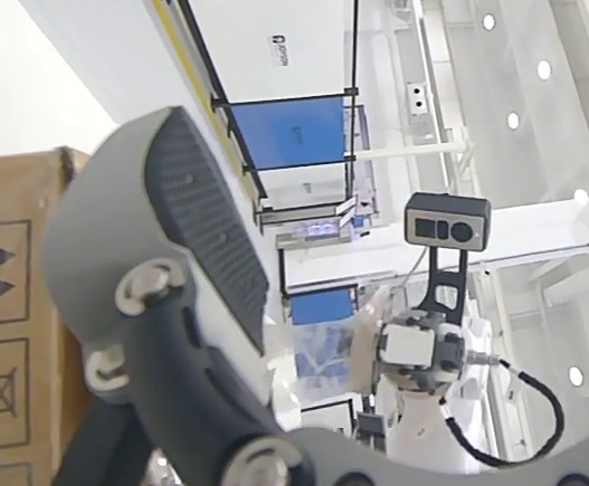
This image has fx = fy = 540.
The camera sees point (205, 58) at a depth of 3.79 m.
The camera's distance to point (277, 187) comes out to 5.87 m.
Measured in 3D, the distance from point (295, 260) to point (107, 73) is 4.36 m.
